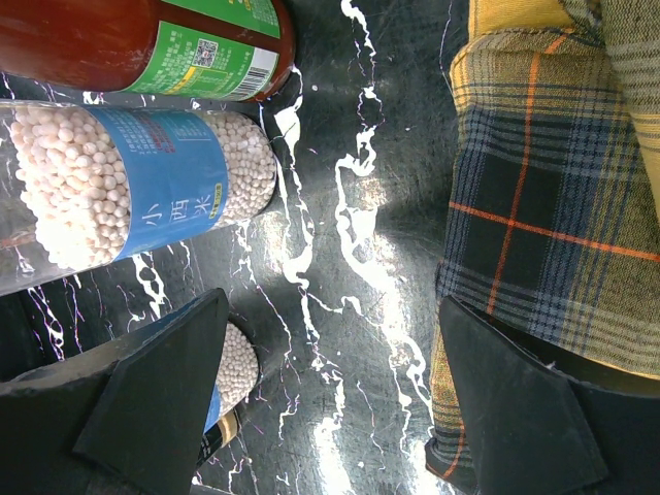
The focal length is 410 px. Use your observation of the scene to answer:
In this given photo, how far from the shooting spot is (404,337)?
0.206 meters

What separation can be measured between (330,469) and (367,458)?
3.2cm

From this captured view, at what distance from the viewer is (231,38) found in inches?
5.87

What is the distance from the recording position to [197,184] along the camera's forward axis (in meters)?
0.163

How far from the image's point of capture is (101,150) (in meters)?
0.130

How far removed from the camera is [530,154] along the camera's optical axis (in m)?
0.140

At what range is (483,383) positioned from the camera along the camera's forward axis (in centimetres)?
10.6

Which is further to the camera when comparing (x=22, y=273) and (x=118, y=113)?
(x=118, y=113)

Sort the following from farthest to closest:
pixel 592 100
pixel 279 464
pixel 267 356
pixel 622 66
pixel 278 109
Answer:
pixel 279 464 > pixel 267 356 > pixel 278 109 > pixel 592 100 > pixel 622 66

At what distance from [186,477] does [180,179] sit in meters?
0.102

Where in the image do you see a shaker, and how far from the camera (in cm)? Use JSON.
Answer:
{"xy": [135, 186], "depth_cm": 13.7}

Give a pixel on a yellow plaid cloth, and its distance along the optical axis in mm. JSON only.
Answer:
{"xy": [557, 206], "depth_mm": 137}

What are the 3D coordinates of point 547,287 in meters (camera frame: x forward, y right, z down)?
(0.143, 0.076, 0.013)

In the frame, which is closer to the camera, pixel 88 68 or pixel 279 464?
pixel 88 68

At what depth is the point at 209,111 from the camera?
192 mm

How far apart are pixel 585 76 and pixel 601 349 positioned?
0.090 meters

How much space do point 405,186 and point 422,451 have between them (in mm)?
145

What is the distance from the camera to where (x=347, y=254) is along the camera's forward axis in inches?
8.18

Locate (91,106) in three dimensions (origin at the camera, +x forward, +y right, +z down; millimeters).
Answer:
(139, -85, -51)
